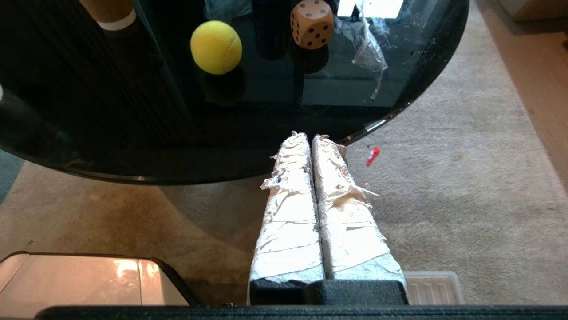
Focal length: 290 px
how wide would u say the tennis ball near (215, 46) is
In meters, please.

0.064 meters

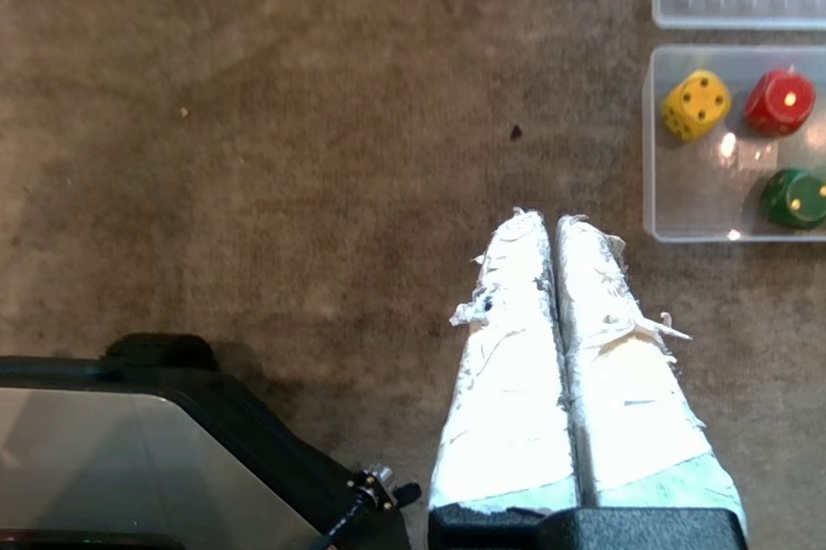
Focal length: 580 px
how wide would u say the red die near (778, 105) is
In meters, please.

0.056 meters

